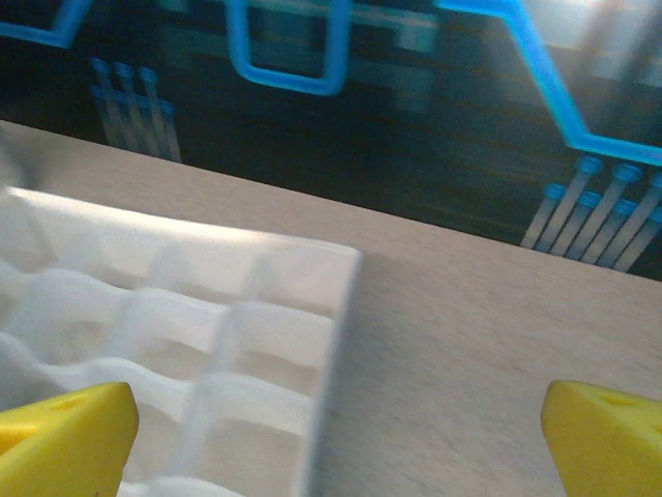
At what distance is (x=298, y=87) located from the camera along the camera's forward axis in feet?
1.55

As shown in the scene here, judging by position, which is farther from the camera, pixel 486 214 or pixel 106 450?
pixel 486 214

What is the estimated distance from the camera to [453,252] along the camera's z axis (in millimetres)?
497

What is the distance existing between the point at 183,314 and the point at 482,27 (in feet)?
1.23

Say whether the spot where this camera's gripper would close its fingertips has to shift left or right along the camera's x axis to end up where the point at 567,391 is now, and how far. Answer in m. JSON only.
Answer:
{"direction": "right", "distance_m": 0.048}

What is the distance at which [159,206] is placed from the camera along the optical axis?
20.60 inches

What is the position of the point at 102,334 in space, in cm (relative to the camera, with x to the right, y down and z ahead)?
(-21.7, 7.8, 38.0)

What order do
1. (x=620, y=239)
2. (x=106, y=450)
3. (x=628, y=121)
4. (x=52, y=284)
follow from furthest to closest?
(x=620, y=239) > (x=628, y=121) > (x=52, y=284) > (x=106, y=450)

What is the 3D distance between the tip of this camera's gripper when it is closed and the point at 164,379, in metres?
0.22

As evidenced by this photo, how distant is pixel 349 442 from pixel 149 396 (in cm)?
15.9

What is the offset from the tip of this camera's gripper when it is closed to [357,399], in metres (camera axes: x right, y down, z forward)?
(0.020, 0.093, 0.260)

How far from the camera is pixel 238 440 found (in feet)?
1.06

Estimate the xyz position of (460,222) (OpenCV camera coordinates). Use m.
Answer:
(0.165, -0.039, 0.521)

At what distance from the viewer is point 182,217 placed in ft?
1.68

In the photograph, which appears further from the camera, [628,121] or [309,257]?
[628,121]

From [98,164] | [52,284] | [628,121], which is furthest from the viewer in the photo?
[98,164]

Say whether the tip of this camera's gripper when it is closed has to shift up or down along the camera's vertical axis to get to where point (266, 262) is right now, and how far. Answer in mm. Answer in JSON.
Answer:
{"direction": "up", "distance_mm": 26}

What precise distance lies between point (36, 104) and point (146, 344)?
0.50 meters

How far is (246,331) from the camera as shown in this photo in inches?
13.19

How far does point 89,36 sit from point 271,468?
1.821ft

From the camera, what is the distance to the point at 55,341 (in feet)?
1.21

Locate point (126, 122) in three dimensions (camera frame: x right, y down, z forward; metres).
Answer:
(-0.299, -0.189, 0.584)

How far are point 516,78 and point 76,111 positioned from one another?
0.60 metres

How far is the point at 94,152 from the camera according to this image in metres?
0.61

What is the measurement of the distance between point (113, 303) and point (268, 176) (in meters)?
0.29

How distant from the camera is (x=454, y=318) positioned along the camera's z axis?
42.4cm

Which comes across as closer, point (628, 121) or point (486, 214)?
point (628, 121)
